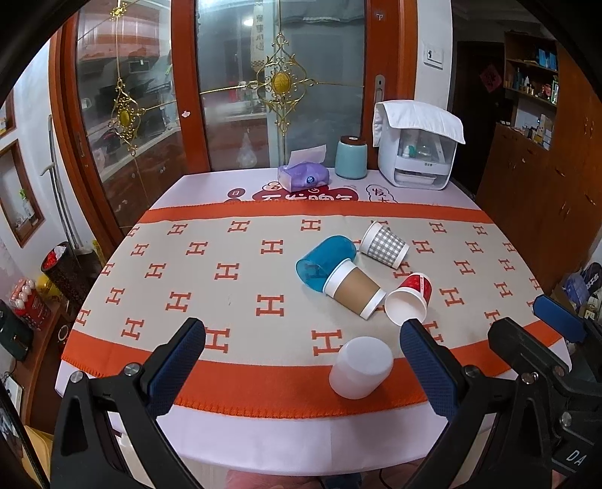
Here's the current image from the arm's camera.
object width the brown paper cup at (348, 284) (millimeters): 59
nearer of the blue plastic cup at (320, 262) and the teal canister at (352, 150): blue plastic cup
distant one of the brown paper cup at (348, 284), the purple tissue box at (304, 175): purple tissue box
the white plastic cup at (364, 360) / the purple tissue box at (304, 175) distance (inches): 22.2
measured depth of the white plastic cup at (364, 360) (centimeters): 22.0
